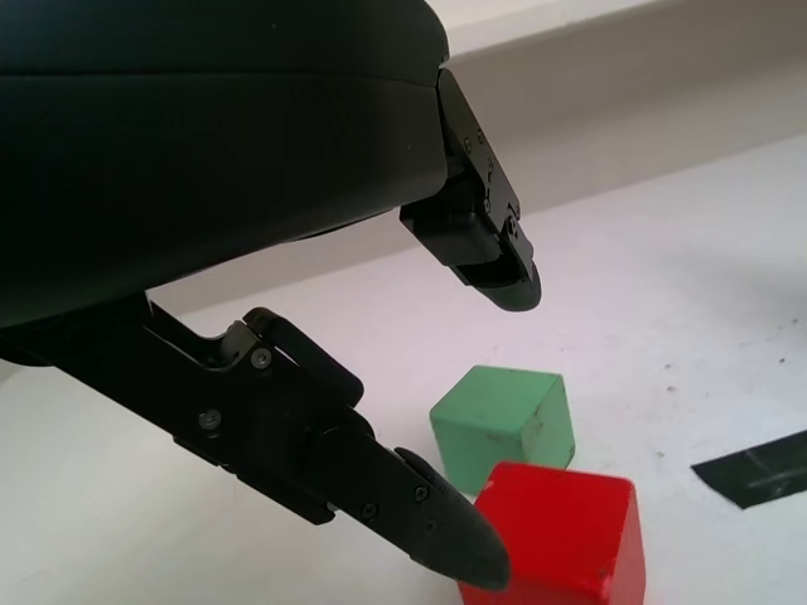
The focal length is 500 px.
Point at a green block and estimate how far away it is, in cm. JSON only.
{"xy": [534, 429], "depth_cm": 20.3}
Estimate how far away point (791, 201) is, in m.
0.381
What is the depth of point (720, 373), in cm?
25.8
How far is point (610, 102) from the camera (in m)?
0.623
